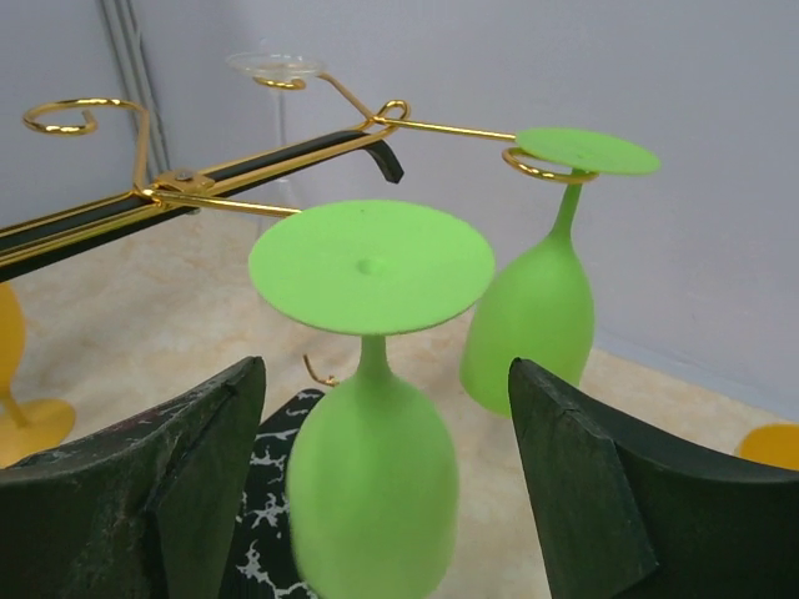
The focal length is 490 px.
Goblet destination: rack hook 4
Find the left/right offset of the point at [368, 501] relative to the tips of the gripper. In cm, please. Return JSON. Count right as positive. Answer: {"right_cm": -0.8}
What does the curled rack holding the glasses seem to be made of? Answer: Shiny gold-coloured metal
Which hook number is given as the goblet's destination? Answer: The goblet's destination is hook 4.
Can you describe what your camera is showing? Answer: Two green goblets hang upside down from a gold-coloured wire rack above a light tabletop, with a clear glass hanging behind them, parts of orange items at the sides and dark gripper fingers in the foreground.
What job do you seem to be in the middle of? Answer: I seem to be hanging stemmed glasses on a rack or taking them off it.
